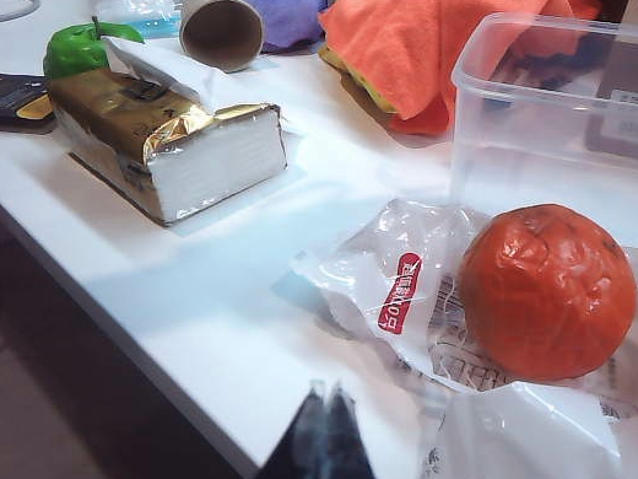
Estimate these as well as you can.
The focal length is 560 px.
What's the box at (x=174, y=157)'s width? Measure in metres. A rough figure will do. 0.08 m
Whats the length of the box at (x=174, y=157)
Measure in metres. A rough figure will do. 0.15 m
I'd like the distance from the camera to the box at (x=174, y=157). Measure in metres. A rough figure will do. 0.33 m
